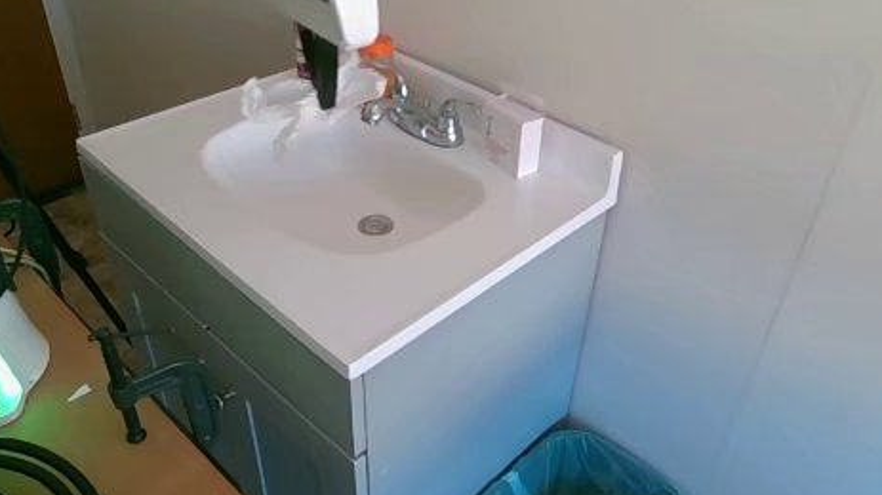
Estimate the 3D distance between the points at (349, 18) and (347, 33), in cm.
1.4
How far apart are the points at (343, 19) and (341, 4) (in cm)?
1.4
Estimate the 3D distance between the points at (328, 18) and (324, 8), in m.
0.010
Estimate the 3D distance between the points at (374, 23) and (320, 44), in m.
0.090
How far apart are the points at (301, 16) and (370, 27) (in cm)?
9.8
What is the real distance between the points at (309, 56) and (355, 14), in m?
0.126
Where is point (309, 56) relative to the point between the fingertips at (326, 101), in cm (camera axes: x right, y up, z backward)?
-1.3, 4.4, 3.2
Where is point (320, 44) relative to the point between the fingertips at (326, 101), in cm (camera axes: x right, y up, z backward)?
0.4, 4.9, 6.0
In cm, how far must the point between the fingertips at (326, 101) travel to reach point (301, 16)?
10.5
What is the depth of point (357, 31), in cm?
70.6
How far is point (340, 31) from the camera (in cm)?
70.3
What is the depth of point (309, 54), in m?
0.805
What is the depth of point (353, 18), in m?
0.698
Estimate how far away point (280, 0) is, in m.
0.800
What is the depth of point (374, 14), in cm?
71.0
